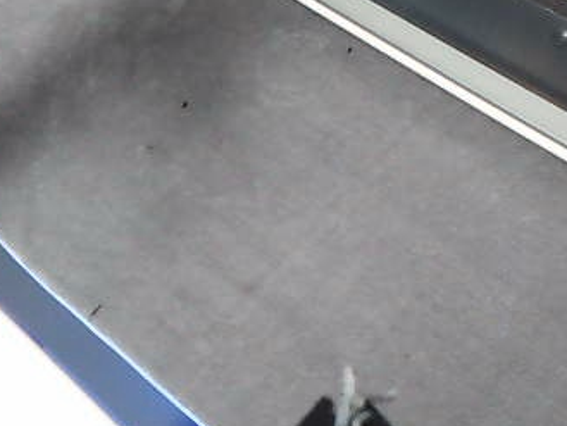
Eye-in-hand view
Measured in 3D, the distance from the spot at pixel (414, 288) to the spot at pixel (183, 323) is 146 mm.
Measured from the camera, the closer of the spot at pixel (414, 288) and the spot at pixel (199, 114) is the spot at pixel (414, 288).
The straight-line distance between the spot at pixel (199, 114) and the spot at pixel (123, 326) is 159 mm.
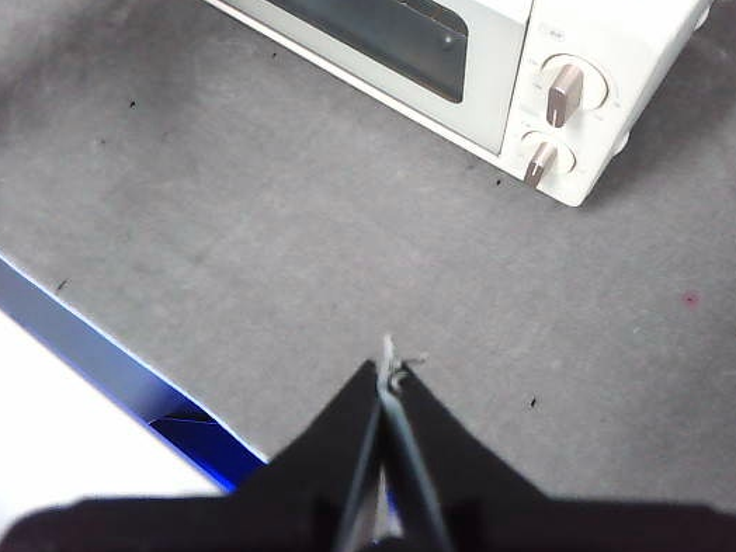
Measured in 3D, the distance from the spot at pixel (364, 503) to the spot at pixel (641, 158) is 447 mm.
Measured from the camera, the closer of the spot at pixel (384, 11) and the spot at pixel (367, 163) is the spot at pixel (384, 11).
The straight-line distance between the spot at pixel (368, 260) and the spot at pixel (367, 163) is 81 mm.
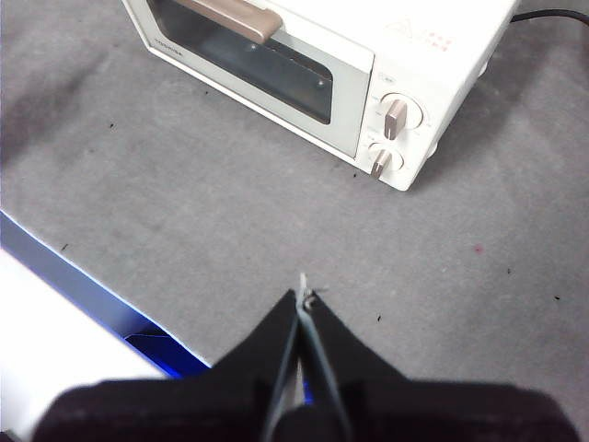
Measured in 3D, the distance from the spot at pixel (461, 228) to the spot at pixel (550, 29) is 322 mm.
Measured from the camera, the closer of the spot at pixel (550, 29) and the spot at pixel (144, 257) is the spot at pixel (144, 257).
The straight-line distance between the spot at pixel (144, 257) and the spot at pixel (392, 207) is 280 mm.
